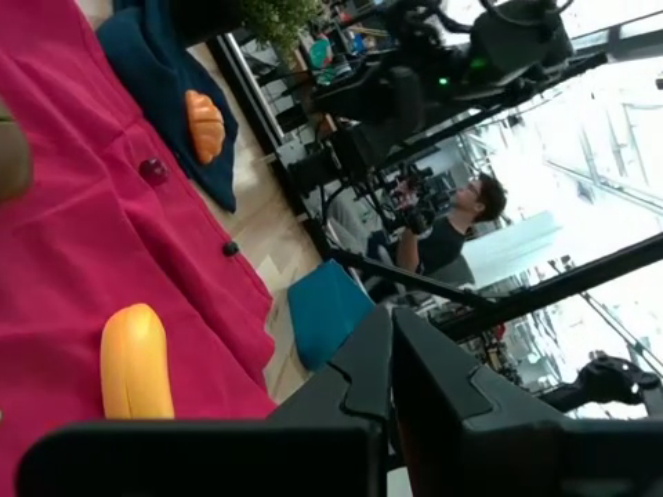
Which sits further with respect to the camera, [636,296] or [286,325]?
[636,296]

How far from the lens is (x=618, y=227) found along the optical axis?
3.845 m

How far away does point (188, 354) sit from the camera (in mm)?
326

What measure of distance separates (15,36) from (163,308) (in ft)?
0.671

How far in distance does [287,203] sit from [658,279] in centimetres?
427.6

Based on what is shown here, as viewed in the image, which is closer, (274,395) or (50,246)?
(50,246)

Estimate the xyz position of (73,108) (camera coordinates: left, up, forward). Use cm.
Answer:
(18.2, 9.9, 32.5)

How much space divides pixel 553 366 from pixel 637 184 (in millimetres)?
1795

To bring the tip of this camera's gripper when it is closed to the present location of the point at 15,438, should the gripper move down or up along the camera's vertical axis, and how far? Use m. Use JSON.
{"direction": "down", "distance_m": 0.063}

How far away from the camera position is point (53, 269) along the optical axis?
253 millimetres

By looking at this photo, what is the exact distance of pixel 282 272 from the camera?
58.7cm

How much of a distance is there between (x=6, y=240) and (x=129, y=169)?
122 millimetres

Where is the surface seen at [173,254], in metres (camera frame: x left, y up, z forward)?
(0.116, -0.005, 0.336)

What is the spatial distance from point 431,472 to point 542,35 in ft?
1.539

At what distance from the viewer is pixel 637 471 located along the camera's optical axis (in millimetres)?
35

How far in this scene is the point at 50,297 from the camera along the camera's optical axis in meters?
0.244

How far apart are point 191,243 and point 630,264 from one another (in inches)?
26.94

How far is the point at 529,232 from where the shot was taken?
418.6cm

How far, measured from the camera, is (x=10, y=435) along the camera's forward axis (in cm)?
19.9

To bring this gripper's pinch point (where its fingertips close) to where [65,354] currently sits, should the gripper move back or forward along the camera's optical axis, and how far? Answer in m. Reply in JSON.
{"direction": "forward", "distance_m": 0.128}

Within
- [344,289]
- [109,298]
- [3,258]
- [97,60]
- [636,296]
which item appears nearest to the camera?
[3,258]

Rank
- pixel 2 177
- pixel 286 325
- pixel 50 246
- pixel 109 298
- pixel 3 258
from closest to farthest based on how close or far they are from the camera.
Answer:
1. pixel 2 177
2. pixel 3 258
3. pixel 50 246
4. pixel 109 298
5. pixel 286 325

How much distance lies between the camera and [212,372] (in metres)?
0.338

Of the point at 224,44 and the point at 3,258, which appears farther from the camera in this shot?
the point at 224,44

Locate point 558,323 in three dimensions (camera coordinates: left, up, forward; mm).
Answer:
(-2180, -723, 4156)

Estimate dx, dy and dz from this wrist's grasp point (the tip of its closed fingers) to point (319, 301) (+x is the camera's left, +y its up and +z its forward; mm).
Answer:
(30, -43, 424)

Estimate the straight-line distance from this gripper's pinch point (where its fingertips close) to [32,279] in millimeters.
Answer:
215
